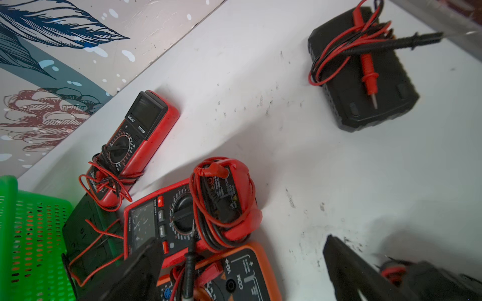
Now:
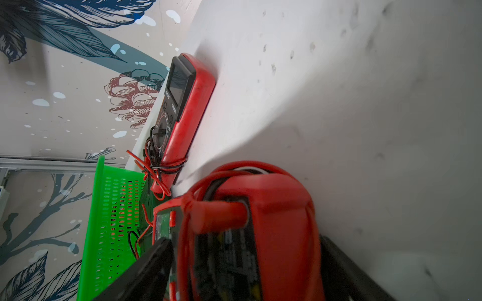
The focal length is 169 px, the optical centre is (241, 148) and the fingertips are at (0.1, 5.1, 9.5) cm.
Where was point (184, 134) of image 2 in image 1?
[148, 150]
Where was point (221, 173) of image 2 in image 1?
[207, 161]
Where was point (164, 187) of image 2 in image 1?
[122, 196]
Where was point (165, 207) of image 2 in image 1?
[148, 198]
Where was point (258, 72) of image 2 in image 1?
[215, 114]
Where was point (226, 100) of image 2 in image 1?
[190, 128]
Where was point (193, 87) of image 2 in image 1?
[164, 116]
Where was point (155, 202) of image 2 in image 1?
[104, 215]
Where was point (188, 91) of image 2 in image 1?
[159, 118]
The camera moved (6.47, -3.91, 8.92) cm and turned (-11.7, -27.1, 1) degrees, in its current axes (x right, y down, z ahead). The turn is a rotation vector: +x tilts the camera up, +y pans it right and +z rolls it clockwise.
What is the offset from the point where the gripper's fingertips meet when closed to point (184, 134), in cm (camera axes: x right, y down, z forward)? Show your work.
In image 1: (148, 150)
Lens distortion: small
With the camera's turn undone = (148, 150) rotated by (11.7, 27.1, -1) degrees = (235, 117)
Parallax in x = 235 − 184 = 51 px
Pixels from centre = 235 − 241 = -6 px
Depth = (focal length × move right − pixels from centre × move ahead) / parallax = (169 × 6.47 − (-6) × 8.92) / 51 = (1093.43 − (-53.52)) / 51 = 1146.95 / 51 = 22.5 cm
Right of the camera = (x − centre x) × depth / focal length = (184 − 241) × 22.5 / 169 = -7.6 cm
Down from the camera = (y − centre y) × depth / focal length = (134 − 148) × 22.5 / 169 = -1.9 cm
From the fingertips = (right, down, depth) − fingertips = (-7.6, -1.9, 22.5) − (0.1, 5.1, 9.5) = (-7.7, -7.0, 13.0) cm
Between the fingers? no
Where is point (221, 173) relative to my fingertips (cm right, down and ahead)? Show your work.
In image 1: (207, 161)
Lens distortion: small
With the camera's turn undone = (207, 161) rotated by (11.7, 27.1, -1) degrees = (289, 125)
Parallax in x = 289 − 221 = 68 px
Pixels from centre = 289 − 241 = 48 px
Depth = (focal length × move right − pixels from centre × move ahead) / parallax = (169 × 6.47 − 48 × 8.92) / 68 = (1093.43 − 428.16) / 68 = 665.27 / 68 = 9.8 cm
Right of the camera = (x − centre x) × depth / focal length = (221 − 241) × 9.8 / 169 = -1.2 cm
Down from the camera = (y − centre y) × depth / focal length = (173 − 148) × 9.8 / 169 = 1.4 cm
From the fingertips = (right, down, depth) − fingertips = (-1.2, 1.4, 9.8) − (0.1, 5.1, 9.5) = (-1.3, -3.7, 0.3) cm
Between the fingers? no
